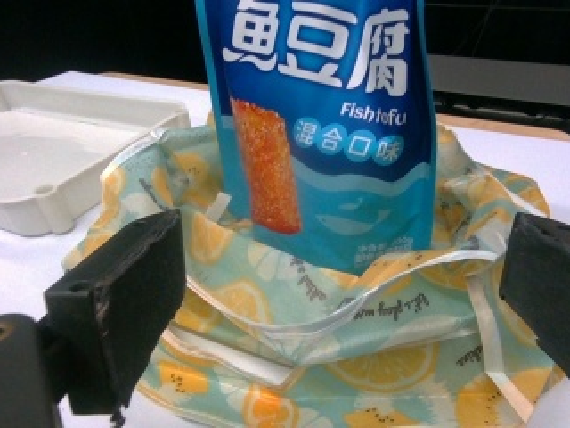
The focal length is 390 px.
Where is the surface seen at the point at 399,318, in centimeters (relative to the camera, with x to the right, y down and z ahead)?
(4.5, 4.1, 15.0)

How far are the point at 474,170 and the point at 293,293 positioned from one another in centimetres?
16.2

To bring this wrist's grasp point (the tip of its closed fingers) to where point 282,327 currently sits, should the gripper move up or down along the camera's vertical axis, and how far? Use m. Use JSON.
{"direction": "down", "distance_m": 0.034}

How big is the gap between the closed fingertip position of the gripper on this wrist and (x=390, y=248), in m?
0.128

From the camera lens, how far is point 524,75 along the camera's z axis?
4.861ft

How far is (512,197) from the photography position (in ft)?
0.650

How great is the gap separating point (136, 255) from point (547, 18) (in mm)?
2014

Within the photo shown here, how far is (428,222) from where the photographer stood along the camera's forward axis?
21.7 centimetres

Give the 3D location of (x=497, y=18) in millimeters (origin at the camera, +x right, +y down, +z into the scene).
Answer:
(911, -835, 1599)

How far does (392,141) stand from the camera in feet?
0.590

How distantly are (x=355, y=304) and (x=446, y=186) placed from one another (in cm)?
14.8

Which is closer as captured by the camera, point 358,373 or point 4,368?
point 4,368

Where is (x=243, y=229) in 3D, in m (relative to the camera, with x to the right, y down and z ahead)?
(-0.031, 0.011, 0.294)

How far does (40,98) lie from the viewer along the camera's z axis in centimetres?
52.2

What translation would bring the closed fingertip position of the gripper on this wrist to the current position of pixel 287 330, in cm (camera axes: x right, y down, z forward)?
(-1.3, 3.5, 2.7)

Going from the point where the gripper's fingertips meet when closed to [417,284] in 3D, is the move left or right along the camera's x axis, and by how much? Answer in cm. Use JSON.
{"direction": "right", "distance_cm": 3.8}

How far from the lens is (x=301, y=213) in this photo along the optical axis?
8.95 inches

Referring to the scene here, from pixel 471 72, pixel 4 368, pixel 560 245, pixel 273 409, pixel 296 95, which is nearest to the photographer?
pixel 4 368

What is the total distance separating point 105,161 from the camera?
1.093 feet

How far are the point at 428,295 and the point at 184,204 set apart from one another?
0.184m

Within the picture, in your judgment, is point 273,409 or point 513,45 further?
point 513,45

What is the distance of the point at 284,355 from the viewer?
5.58 inches

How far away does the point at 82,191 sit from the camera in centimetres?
32.1

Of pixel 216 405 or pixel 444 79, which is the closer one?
pixel 216 405

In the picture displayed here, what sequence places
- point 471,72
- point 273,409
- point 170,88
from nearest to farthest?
point 273,409
point 170,88
point 471,72

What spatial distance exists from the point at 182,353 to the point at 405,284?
111 millimetres

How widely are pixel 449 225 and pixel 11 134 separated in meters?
0.508
